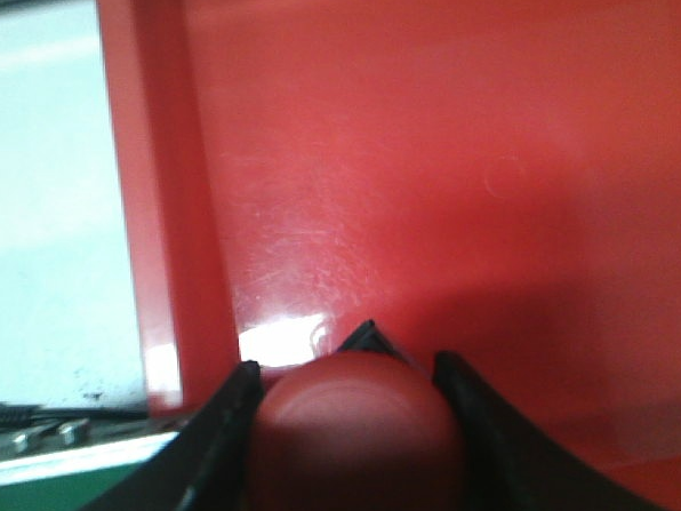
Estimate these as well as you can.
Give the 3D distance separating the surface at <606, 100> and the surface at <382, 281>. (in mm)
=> 109 mm
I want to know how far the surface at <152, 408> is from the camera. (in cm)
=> 18.9 cm
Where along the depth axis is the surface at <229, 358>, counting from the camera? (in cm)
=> 21.3 cm
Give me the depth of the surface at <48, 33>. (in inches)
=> 9.4 in
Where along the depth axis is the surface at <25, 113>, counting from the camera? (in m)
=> 0.234 m
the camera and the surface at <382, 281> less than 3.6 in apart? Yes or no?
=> no
